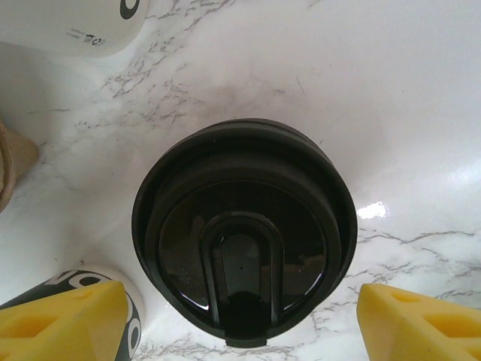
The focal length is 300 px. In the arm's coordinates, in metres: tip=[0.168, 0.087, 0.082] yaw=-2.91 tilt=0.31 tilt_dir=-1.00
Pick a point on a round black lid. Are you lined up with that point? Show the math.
Round black lid: pixel (242, 226)
Going straight down, the gripper lands at: (245, 277)
Offset right in the picture ≈ -0.001 m
Offset up in the picture ≈ 0.020 m
Picture right, in the arm's axes = (cos(yaw), sin(yaw)) = (cos(-2.91), sin(-2.91)) = (-0.973, -0.230)
Picture up, in the arm's axes = (-sin(yaw), cos(yaw)) = (0.230, -0.973)
Move = offset right × picture right + offset up × picture up = -0.001 × (-0.973, -0.230) + 0.020 × (0.230, -0.973) = (0.006, -0.019) m
New position = tip + move = (0.168, 0.087) + (0.006, -0.019) = (0.174, 0.068) m
Distance to move = √(0.006² + (-0.019)²) = 0.01992 m
Lined up (within 0.02 m)? 0.01992 < 0.02, so yes
